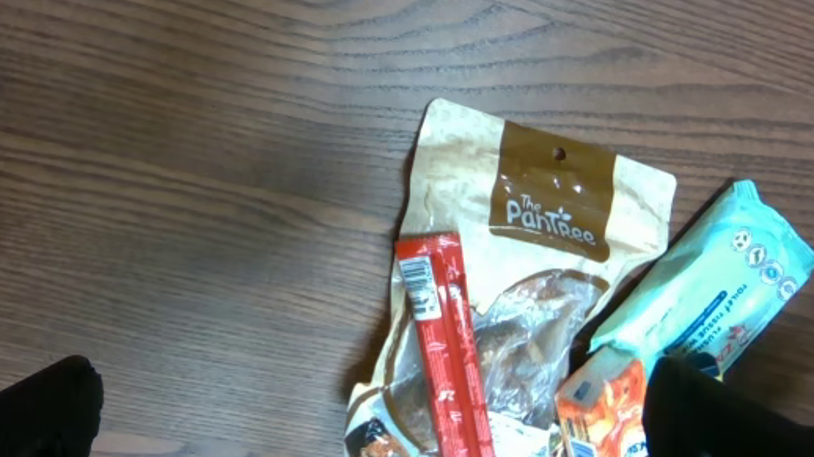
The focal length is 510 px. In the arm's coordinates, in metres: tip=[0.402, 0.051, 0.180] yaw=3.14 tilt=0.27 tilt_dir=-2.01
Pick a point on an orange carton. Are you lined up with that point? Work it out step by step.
Orange carton: pixel (602, 394)
Going straight down, the gripper lands at: (323, 196)
Error right in the image ≈ 0.143 m
Error up in the image ≈ -0.100 m
Image right, in the arm's axes = (cos(yaw), sin(yaw)) = (cos(3.14), sin(3.14)) = (-1.000, 0.002)
Image up, in the arm's axes = (-sin(yaw), cos(yaw)) = (-0.002, -1.000)
Move = error right * image right + error up * image up = 0.143 * (-1.000, 0.002) + (-0.100) * (-0.002, -1.000) = (-0.143, 0.100) m
New position = tip + move = (0.402, 0.051) + (-0.143, 0.100) = (0.259, 0.151) m
Length of the move = sqrt((-0.143)^2 + 0.100^2) = 0.174 m
Lined up (within 0.02 m)? 0.174 >= 0.02, so no
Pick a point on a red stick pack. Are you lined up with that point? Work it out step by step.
Red stick pack: pixel (431, 258)
Going straight down, the gripper lands at: (323, 196)
Error right in the image ≈ 0.053 m
Error up in the image ≈ -0.028 m
Image right, in the arm's axes = (cos(yaw), sin(yaw)) = (cos(3.14), sin(3.14)) = (-1.000, 0.002)
Image up, in the arm's axes = (-sin(yaw), cos(yaw)) = (-0.002, -1.000)
Move = error right * image right + error up * image up = 0.053 * (-1.000, 0.002) + (-0.028) * (-0.002, -1.000) = (-0.053, 0.028) m
New position = tip + move = (0.402, 0.051) + (-0.053, 0.028) = (0.349, 0.079) m
Length of the move = sqrt((-0.053)^2 + 0.028^2) = 0.060 m
Lined up (within 0.02 m)? 0.060 >= 0.02, so no
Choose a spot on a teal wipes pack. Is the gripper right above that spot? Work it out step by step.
Teal wipes pack: pixel (717, 288)
Going straight down, the gripper lands at: (323, 196)
Error right in the image ≈ 0.224 m
Error up in the image ≈ -0.054 m
Image right, in the arm's axes = (cos(yaw), sin(yaw)) = (cos(3.14), sin(3.14)) = (-1.000, 0.002)
Image up, in the arm's axes = (-sin(yaw), cos(yaw)) = (-0.002, -1.000)
Move = error right * image right + error up * image up = 0.224 * (-1.000, 0.002) + (-0.054) * (-0.002, -1.000) = (-0.224, 0.054) m
New position = tip + move = (0.402, 0.051) + (-0.224, 0.054) = (0.178, 0.105) m
Length of the move = sqrt((-0.224)^2 + 0.054^2) = 0.230 m
Lined up (within 0.02 m)? 0.230 >= 0.02, so no
